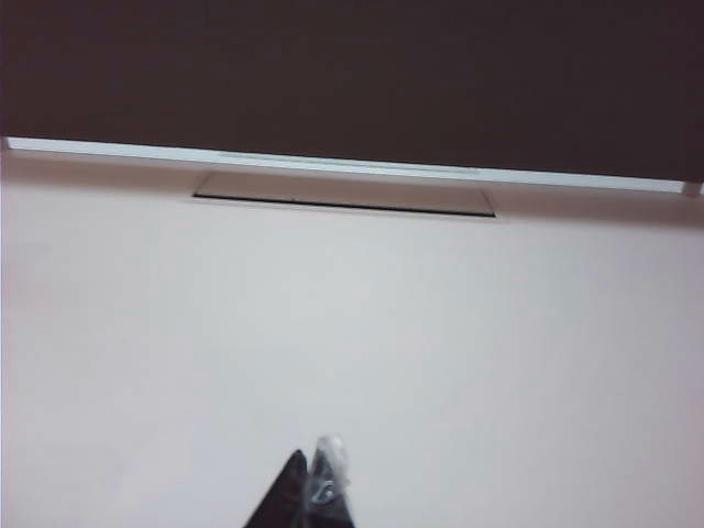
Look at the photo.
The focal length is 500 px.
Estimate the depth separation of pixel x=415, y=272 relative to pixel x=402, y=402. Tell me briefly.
About 153 millimetres further away.

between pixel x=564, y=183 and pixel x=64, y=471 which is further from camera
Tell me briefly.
Looks like pixel x=564, y=183.

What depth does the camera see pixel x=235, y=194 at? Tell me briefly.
Roughly 628 millimetres.

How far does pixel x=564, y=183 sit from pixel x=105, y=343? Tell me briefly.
Close to 626 millimetres.

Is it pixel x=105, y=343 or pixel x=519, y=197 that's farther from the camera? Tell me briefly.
Pixel x=519, y=197 is the more distant one.

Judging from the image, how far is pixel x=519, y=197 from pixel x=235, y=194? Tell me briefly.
Approximately 375 millimetres.

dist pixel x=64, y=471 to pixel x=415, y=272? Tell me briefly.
I'd say 317 millimetres.

